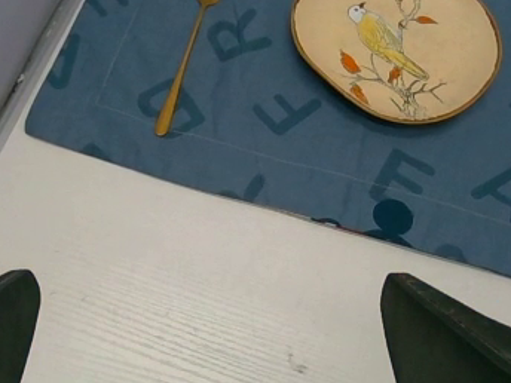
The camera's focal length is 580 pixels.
camera range to the blue placemat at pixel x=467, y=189 ... 51 centimetres
the blue placemat left-right offset from the fingertips ... 21 centimetres to the right
